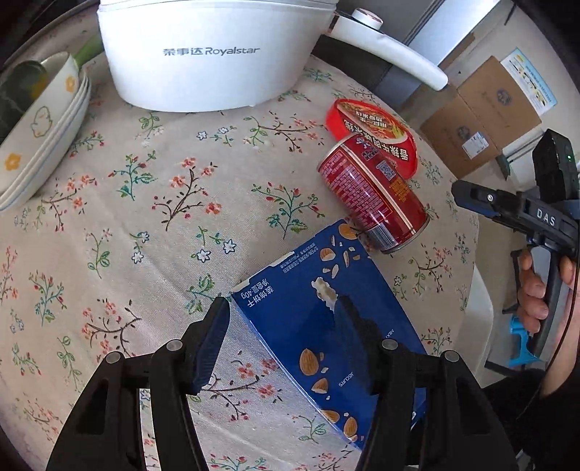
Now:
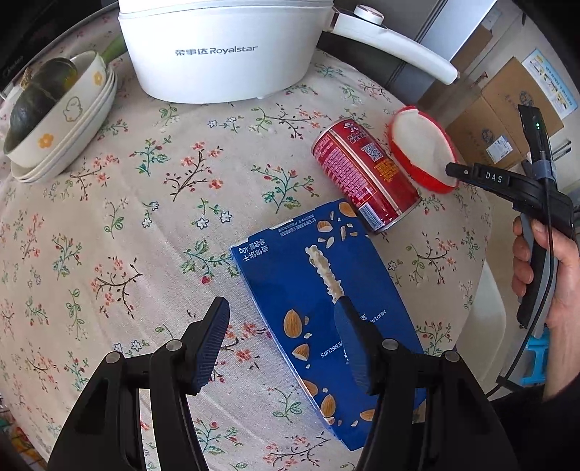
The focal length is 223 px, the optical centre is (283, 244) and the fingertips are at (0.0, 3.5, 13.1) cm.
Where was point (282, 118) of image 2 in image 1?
[277, 128]
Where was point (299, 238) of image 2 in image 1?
[303, 271]
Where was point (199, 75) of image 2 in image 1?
[190, 80]
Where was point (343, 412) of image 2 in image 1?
[364, 427]
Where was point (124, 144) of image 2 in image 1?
[101, 162]
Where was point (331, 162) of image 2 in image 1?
[343, 180]
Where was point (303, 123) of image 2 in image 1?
[300, 133]
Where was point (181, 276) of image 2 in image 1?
[187, 318]
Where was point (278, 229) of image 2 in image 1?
[280, 264]
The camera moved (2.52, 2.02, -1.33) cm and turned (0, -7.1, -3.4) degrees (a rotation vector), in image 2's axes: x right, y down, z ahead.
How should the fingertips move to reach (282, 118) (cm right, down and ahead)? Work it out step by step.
Same point in image 1: (277, 128)
Lens distortion: significant, but it mostly cancels in the depth
With the camera's turn undone = (277, 128) rotated by (0, 7.1, 3.4) degrees = (312, 128)
Parallax in x = 312 − 282 = 30 px
Pixels from centre = 312 − 283 = 29 px
Depth = (focal length × move right − pixels from centre × move ahead) ÷ parallax = (223 × 2.52 − 29 × (-1.33)) ÷ 30 = (561.96 − (-38.57)) ÷ 30 = 600.53 ÷ 30 = 20.0 cm
Right of the camera ≈ -0.1 cm
Down from the camera ≈ -12.8 cm
From the fingertips = (right, down, depth) − fingertips = (-0.1, -12.8, 20.0) − (0.0, 3.5, 13.1) = (-0.1, -16.3, 6.9) cm
If I closed now, would that point be between the fingertips? no
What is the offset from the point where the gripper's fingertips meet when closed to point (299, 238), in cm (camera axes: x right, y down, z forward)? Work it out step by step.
Same point in image 1: (303, 271)
Lens distortion: small
With the camera's turn undone = (303, 271) rotated by (0, 7.1, 3.4) degrees = (330, 273)
Parallax in y = 273 − 238 = 35 px
Pixels from centre = 273 − 244 = 29 px
Depth = (focal length × move down − pixels from centre × move ahead) ÷ parallax = (223 × 2.02 − 29 × (-1.33)) ÷ 35 = (450.46 − (-38.57)) ÷ 35 = 489.03 ÷ 35 = 14.0 cm
Right of the camera = (x − centre x) × depth ÷ focal length = (299 − 283) × 14.0 ÷ 223 = 1.0 cm
Down from the camera = (y − centre y) × depth ÷ focal length = (238 − 244) × 14.0 ÷ 223 = -0.4 cm
From the fingertips = (right, down, depth) − fingertips = (1.0, -0.4, 14.0) − (0.0, 3.5, 13.1) = (1.0, -3.9, 0.9) cm
If I closed now, would that point be between the fingertips? no
